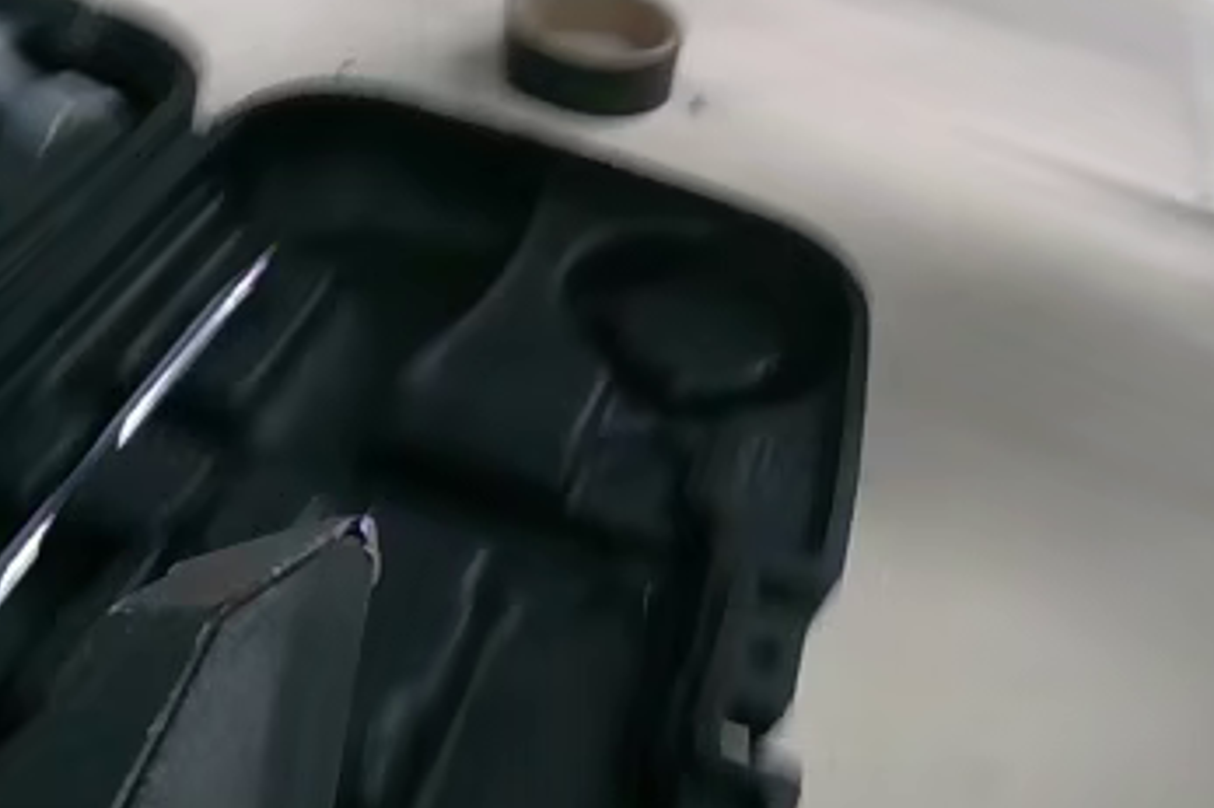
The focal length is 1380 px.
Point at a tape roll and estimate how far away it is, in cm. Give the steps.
Position in the image: (586, 36)
Edges: (504, 30), (676, 59)
Apparent size = sqrt((676 - 504)^2 + (59 - 30)^2) = 174 px
True size ≈ 4.5 cm
Depth = focal length * true size / apparent size = 1380 * 4.5 / 174 = 35.7 cm
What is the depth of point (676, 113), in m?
0.365
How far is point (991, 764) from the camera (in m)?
0.231
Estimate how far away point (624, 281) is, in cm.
27.1
